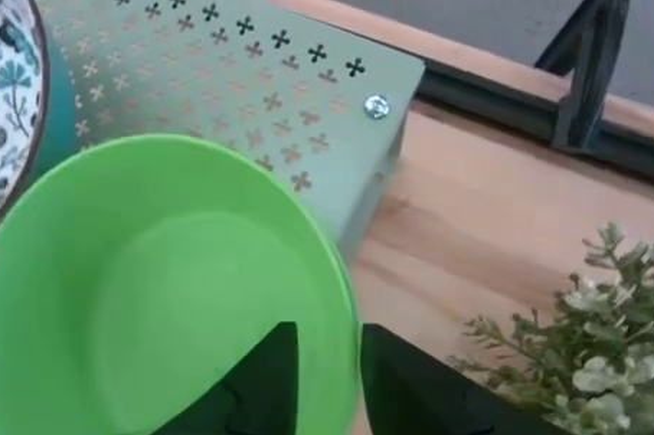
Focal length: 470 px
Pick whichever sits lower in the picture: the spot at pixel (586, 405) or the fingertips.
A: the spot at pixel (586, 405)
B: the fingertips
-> A
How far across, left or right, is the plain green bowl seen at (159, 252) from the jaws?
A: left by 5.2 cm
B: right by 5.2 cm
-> A
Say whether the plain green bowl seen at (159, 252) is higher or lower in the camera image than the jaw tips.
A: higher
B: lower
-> A
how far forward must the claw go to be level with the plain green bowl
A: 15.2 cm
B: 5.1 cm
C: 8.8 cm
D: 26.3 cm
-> B
